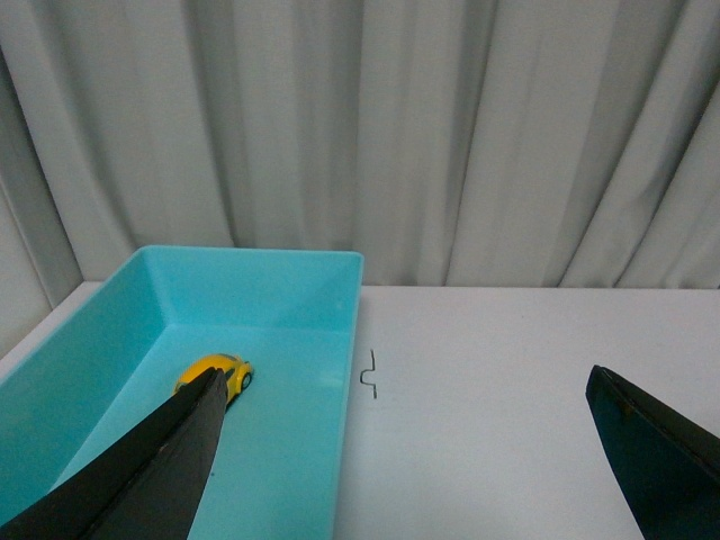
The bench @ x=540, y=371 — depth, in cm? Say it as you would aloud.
forty-eight centimetres
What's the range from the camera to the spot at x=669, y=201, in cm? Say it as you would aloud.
forty-eight centimetres
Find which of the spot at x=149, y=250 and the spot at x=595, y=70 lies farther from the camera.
the spot at x=149, y=250
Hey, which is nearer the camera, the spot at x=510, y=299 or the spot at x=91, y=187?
the spot at x=91, y=187
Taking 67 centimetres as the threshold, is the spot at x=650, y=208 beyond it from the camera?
no
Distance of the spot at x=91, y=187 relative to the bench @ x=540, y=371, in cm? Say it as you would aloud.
fifty-two centimetres
